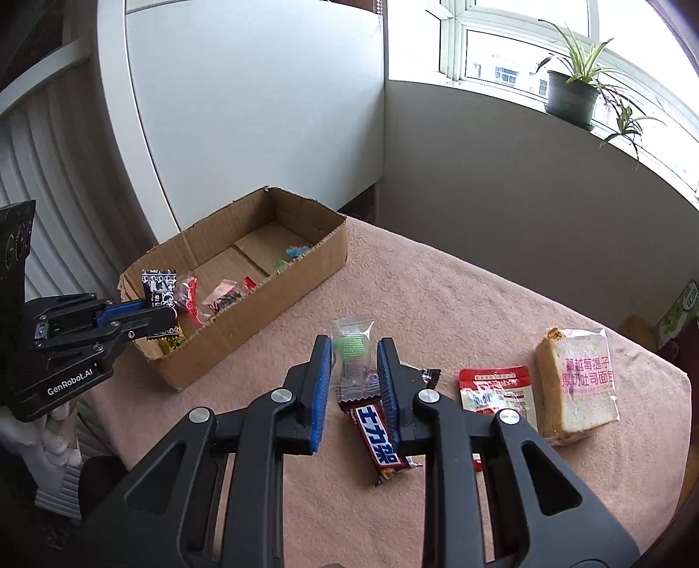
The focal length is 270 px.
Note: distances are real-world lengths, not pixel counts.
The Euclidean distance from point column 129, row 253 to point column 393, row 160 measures 73.6 cm.
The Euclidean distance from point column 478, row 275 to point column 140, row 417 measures 43.2 cm.
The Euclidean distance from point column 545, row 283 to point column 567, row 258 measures 11.9 cm.
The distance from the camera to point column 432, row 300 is 29.5 cm.
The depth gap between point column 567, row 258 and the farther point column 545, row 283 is 9.1 cm.
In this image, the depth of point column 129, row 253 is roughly 37.0 cm.
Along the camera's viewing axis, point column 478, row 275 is 31.9 cm out.
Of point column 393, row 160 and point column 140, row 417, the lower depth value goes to point column 140, row 417.
